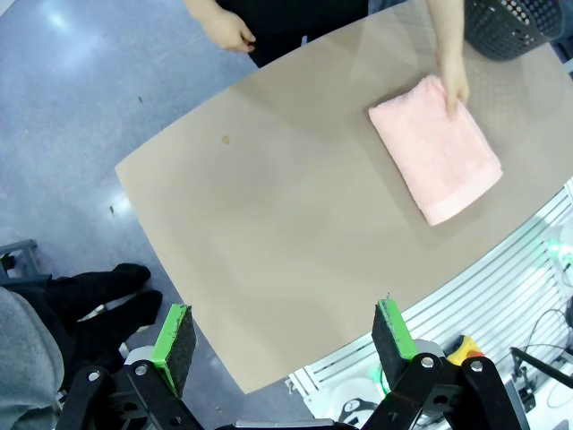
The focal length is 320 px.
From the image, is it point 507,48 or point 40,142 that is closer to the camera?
point 507,48

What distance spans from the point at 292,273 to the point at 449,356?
0.48m

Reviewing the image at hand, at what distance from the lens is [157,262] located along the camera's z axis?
158.2 centimetres

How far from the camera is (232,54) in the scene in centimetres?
155.8

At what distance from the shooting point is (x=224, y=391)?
5.248 feet

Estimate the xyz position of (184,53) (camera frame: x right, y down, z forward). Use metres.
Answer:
(-0.558, -0.922, 1.573)

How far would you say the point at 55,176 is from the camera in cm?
162.0

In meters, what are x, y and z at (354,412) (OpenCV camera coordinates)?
(0.152, 0.427, 0.626)

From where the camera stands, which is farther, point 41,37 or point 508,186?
point 41,37

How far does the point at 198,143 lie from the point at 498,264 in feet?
2.71

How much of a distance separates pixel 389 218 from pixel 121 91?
1664 mm

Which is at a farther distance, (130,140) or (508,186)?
(130,140)

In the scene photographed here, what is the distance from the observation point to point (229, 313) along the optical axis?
0.66m

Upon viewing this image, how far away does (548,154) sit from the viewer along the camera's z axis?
61.5 centimetres

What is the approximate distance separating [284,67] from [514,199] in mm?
604

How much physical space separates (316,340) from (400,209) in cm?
32.3

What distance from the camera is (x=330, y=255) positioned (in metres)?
0.65

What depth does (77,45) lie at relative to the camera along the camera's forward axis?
5.311 feet

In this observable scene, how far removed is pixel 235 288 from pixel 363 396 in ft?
1.32

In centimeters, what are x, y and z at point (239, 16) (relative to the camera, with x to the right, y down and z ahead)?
(-9.8, -43.1, 59.0)

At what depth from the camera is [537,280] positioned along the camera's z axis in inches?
29.39
